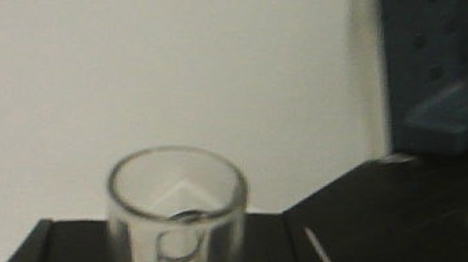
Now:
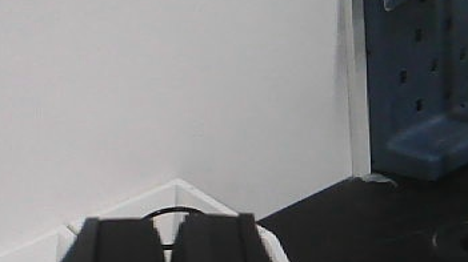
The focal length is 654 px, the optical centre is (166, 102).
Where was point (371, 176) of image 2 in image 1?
[390, 156]
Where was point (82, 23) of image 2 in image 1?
out of view
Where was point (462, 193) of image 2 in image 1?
out of view
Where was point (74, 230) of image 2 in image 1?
hidden
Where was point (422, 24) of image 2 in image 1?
out of view
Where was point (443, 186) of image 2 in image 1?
out of view
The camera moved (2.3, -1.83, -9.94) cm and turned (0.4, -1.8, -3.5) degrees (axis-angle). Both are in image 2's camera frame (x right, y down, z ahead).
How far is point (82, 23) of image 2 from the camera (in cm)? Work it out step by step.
In image 1: out of view, so can't triangulate
Depth by eye: about 71.3 cm
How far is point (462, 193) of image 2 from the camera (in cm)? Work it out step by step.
In image 1: out of view, so can't triangulate
Depth by eye: about 91.6 cm
